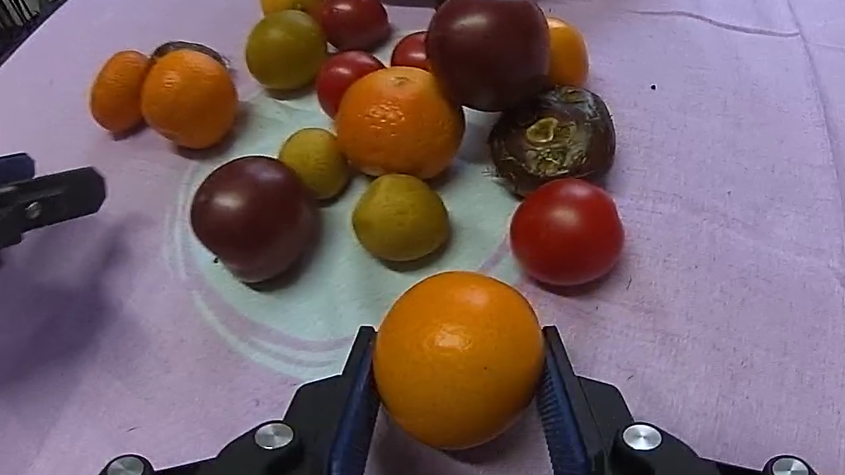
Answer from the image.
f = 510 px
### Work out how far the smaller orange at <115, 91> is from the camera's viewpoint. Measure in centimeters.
20.9 cm

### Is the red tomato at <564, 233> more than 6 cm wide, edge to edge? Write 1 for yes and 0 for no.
0

